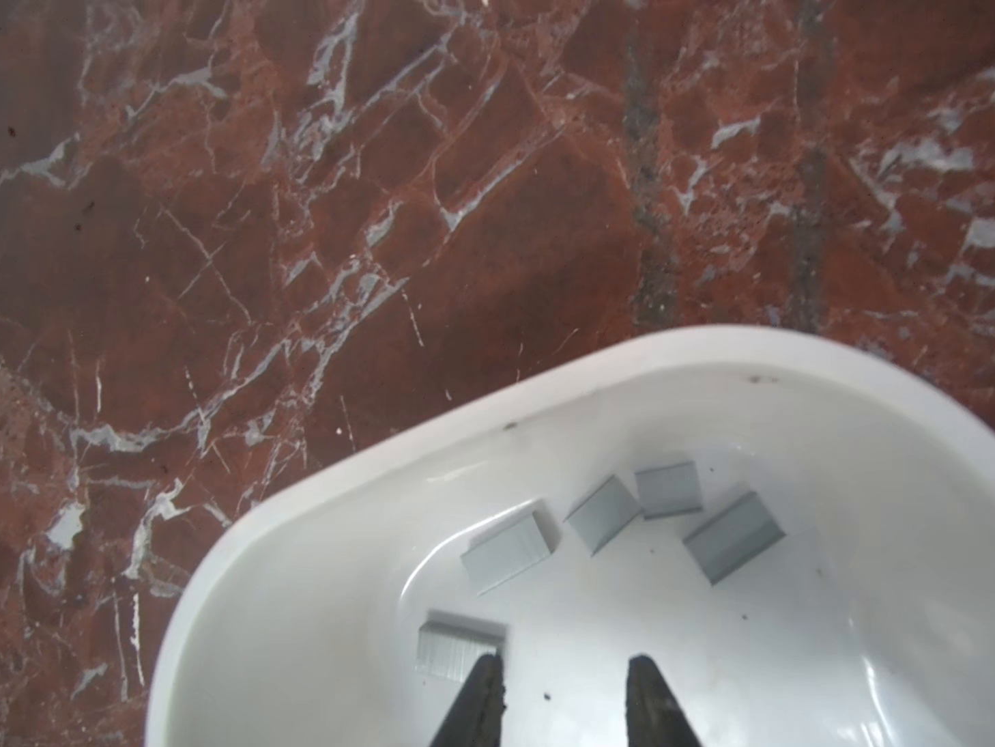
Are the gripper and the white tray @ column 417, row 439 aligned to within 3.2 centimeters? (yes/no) no
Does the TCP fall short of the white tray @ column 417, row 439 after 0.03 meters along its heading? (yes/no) no
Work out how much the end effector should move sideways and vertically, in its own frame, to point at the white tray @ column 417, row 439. left by 2.4 centimeters / up by 4.6 centimeters
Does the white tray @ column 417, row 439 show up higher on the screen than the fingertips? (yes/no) yes
